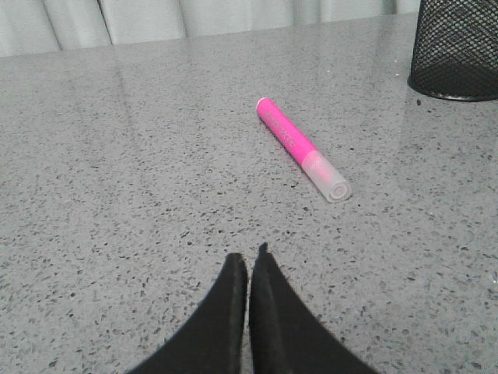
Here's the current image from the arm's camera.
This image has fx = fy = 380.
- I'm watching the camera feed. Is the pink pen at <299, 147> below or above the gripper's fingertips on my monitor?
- In the photo, the pink pen at <299, 147> is above the gripper's fingertips.
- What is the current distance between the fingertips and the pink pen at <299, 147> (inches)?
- Distance is 5.6 inches.
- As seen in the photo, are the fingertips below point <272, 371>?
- No.
